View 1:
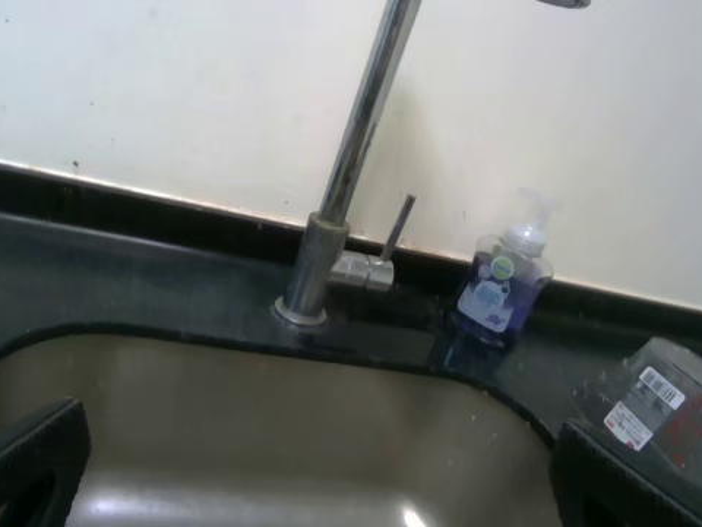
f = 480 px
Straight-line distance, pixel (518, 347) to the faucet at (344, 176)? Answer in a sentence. A string stretched from pixel (518, 347) to the faucet at (344, 176) would measure 268 mm.
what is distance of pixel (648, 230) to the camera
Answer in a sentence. Pixel (648, 230) appears at a camera distance of 599 mm.
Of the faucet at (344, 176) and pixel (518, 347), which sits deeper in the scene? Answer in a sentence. Of the faucet at (344, 176) and pixel (518, 347), the one sitting further away is pixel (518, 347).
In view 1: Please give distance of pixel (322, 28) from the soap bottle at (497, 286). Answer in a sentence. In the real scene, pixel (322, 28) and the soap bottle at (497, 286) are separated by 294 mm, point to point.
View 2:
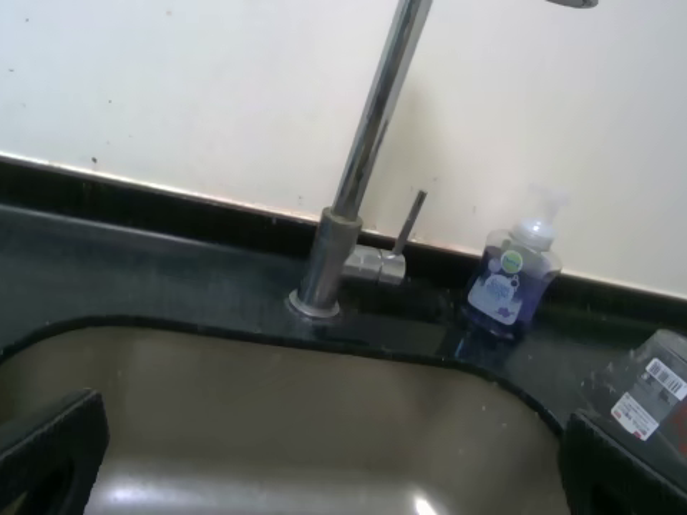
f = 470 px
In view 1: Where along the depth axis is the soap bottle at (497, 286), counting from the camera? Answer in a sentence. The soap bottle at (497, 286) sits 487 mm from the camera.
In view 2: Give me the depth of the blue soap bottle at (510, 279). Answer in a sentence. The camera sees the blue soap bottle at (510, 279) at a depth of 480 mm.
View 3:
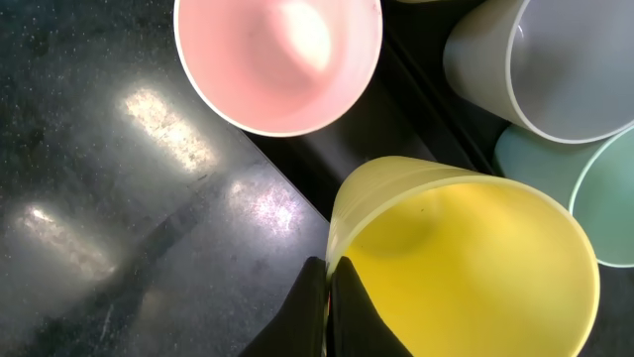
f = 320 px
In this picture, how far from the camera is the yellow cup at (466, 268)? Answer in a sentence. Seen from the camera, the yellow cup at (466, 268) lies at a depth of 138 mm.
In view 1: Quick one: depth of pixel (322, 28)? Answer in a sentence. The z-distance from the camera to pixel (322, 28) is 423 mm.
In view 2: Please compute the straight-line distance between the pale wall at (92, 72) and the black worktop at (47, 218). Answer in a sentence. The distance of the pale wall at (92, 72) from the black worktop at (47, 218) is about 141 mm.
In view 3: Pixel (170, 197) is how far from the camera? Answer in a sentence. The z-distance from the camera to pixel (170, 197) is 224 mm.
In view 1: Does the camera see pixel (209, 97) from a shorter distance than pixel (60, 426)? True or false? False
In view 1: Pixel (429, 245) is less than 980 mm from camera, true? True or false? True
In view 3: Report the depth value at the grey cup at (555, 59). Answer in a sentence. Measured from the camera, the grey cup at (555, 59) is 176 mm away.
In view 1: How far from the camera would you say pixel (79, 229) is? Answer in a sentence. From the lens, pixel (79, 229) is about 438 mm away.
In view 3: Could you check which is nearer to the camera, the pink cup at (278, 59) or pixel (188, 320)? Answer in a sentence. From the camera's viewpoint, the closer of the pink cup at (278, 59) and pixel (188, 320) is the pink cup at (278, 59).
